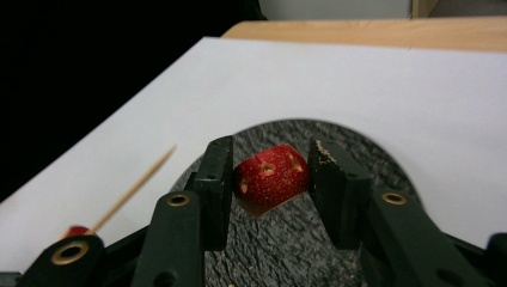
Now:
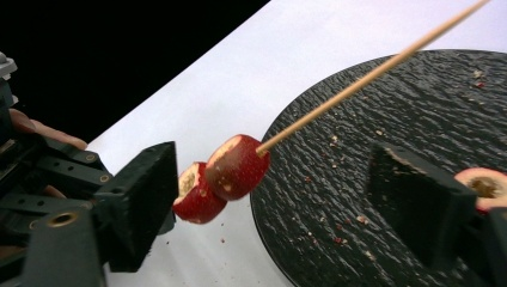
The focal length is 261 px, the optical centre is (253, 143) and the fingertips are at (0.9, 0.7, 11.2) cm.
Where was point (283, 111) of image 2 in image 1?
[190, 167]
